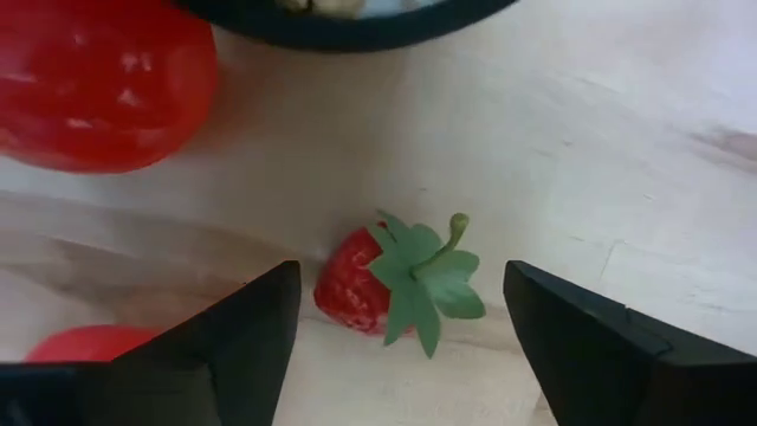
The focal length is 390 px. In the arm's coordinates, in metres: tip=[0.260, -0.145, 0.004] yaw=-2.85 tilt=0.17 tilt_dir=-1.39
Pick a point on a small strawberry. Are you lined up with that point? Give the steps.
Small strawberry: at (385, 284)
Where the gripper would land: (414, 278)
Error right in the image: about -0.009 m
Error up in the image: about -0.001 m
Image right, in the arm's axes = (cos(yaw), sin(yaw)) = (cos(-2.85), sin(-2.85)) = (-0.958, -0.287)
Image up, in the arm's axes = (-sin(yaw), cos(yaw)) = (0.287, -0.958)
Move = error right * image right + error up * image up = -0.009 * (-0.958, -0.287) + (-0.001) * (0.287, -0.958) = (0.008, 0.004) m
New position = tip + move = (0.260, -0.145) + (0.008, 0.004) = (0.268, -0.141) m
Length of the move = sqrt(0.008^2 + 0.004^2) = 0.009 m
Lined up (within 0.02 m)? 0.009 < 0.02, so yes
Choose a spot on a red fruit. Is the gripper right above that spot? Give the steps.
Red fruit: at (101, 76)
Where the gripper would land: (414, 278)
Error right in the image: about -0.063 m
Error up in the image: about 0.050 m
Image right, in the arm's axes = (cos(yaw), sin(yaw)) = (cos(-2.85), sin(-2.85)) = (-0.958, -0.287)
Image up, in the arm's axes = (-sin(yaw), cos(yaw)) = (0.287, -0.958)
Move = error right * image right + error up * image up = -0.063 * (-0.958, -0.287) + 0.050 * (0.287, -0.958) = (0.075, -0.030) m
New position = tip + move = (0.260, -0.145) + (0.075, -0.030) = (0.335, -0.175) m
Length of the move = sqrt(0.075^2 + (-0.030)^2) = 0.081 m
Lined up (within 0.02 m)? 0.081 >= 0.02, so no
